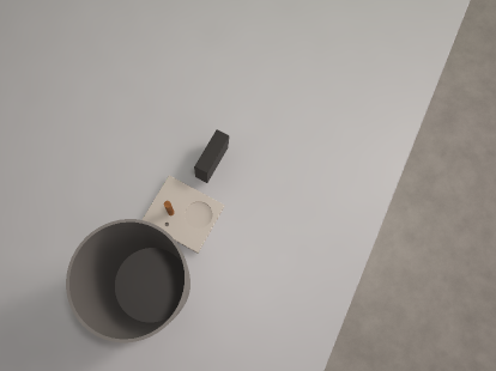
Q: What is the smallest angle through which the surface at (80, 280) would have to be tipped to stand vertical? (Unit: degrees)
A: 1°.
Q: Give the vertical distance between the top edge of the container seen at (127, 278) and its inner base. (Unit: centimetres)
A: 14.1 cm.
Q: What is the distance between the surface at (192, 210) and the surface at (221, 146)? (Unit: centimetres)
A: 8.5 cm.
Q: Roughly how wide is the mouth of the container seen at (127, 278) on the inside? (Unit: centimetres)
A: 9.6 cm.
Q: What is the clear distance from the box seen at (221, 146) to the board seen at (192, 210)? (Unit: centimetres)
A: 1.6 cm.
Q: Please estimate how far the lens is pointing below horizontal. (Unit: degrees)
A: 73°.
